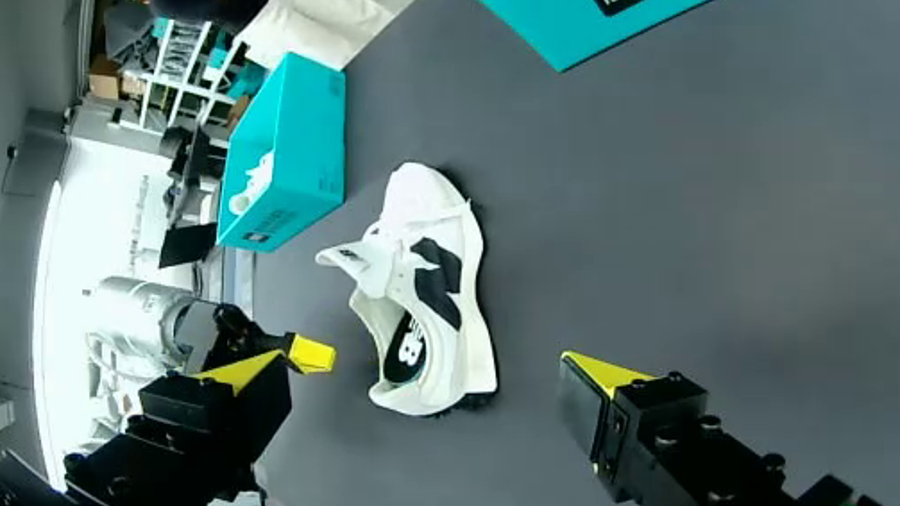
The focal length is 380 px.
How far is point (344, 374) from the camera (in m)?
0.564
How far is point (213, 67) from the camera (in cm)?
322.2
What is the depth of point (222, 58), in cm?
313.1
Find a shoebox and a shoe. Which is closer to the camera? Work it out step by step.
Shoebox: at (296, 120), depth ≈ 61.7 cm
Shoe: at (416, 263), depth ≈ 37.0 cm
Comparison: 37.0 < 61.7
Closer: shoe
